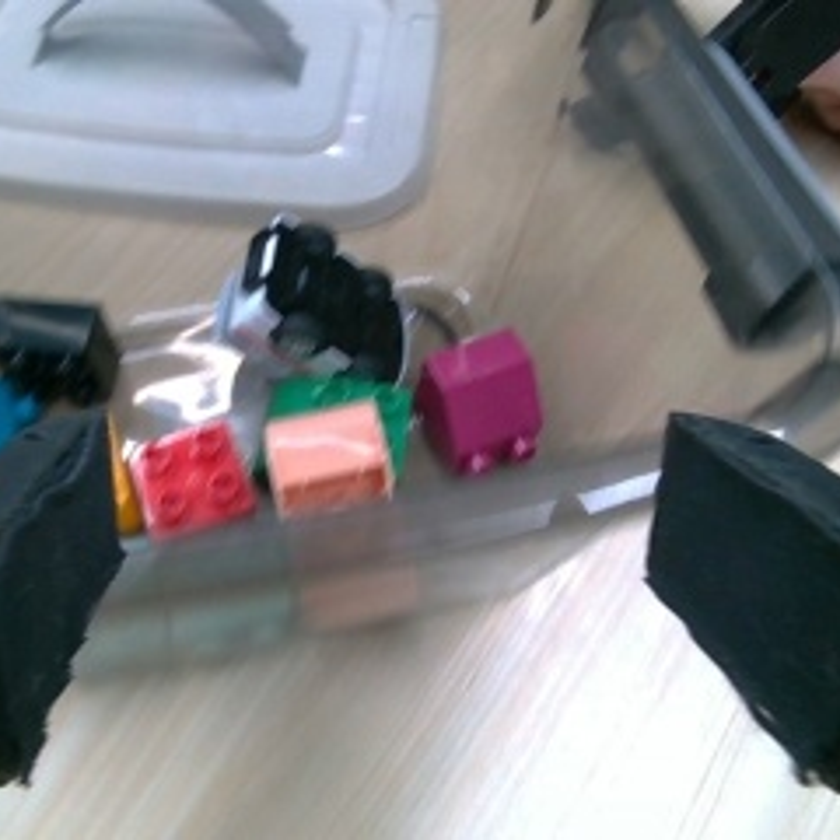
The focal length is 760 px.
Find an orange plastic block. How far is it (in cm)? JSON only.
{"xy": [330, 474], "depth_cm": 21.7}
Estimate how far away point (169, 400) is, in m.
0.271
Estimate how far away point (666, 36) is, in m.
0.178
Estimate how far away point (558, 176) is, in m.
0.324
